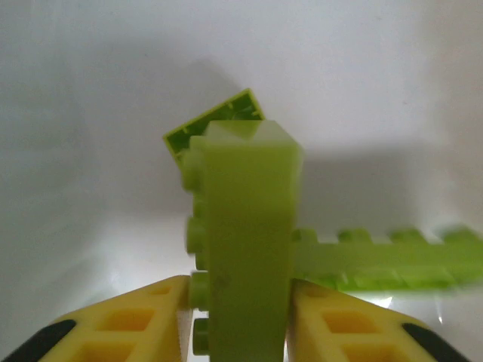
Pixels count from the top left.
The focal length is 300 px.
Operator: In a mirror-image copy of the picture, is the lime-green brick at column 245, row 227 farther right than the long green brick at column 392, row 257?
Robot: Yes.
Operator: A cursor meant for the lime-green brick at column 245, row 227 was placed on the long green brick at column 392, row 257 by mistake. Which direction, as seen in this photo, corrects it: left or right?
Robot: Left.
